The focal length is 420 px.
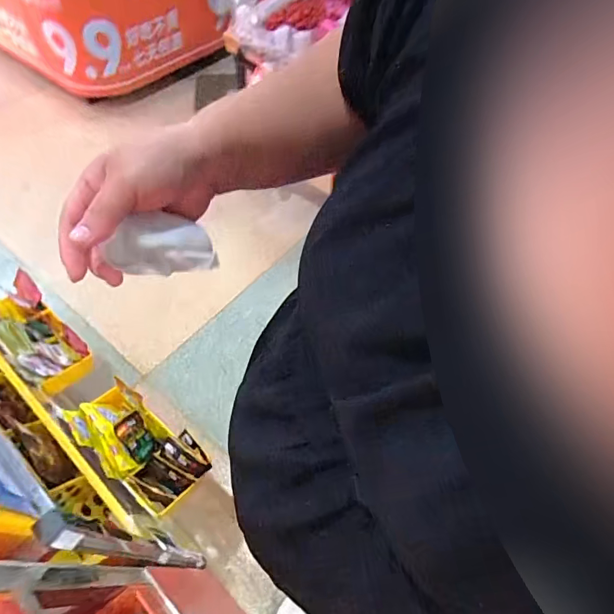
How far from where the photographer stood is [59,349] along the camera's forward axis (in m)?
1.019

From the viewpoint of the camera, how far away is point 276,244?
172.0 centimetres

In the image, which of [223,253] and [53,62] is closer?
[223,253]

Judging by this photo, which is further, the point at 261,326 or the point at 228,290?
the point at 228,290

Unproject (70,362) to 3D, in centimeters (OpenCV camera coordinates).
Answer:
(-57.7, 13.5, 101.4)

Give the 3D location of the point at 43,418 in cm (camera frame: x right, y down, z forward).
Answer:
(-53.6, 22.6, 84.8)

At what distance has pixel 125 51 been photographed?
229.5cm

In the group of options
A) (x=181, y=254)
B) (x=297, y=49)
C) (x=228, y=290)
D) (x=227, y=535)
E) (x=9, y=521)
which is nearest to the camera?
(x=181, y=254)

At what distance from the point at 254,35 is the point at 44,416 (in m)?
1.359

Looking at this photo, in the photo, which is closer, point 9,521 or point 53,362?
point 9,521

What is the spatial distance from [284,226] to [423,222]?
1404 mm

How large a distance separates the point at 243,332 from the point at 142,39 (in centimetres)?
188.4

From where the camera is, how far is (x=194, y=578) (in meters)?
1.096

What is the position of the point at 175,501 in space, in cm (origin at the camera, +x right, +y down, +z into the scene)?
(-26.3, 38.8, 83.1)

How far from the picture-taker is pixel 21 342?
98.4 cm

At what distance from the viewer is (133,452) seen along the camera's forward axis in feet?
2.823

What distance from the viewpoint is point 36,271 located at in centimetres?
182.2

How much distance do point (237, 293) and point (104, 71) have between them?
5.277ft

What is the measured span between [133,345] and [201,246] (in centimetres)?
145.7

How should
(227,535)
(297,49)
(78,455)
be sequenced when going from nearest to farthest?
(78,455)
(227,535)
(297,49)

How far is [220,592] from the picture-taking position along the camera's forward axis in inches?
43.62

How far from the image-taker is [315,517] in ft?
1.074

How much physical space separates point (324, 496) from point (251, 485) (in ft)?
0.323
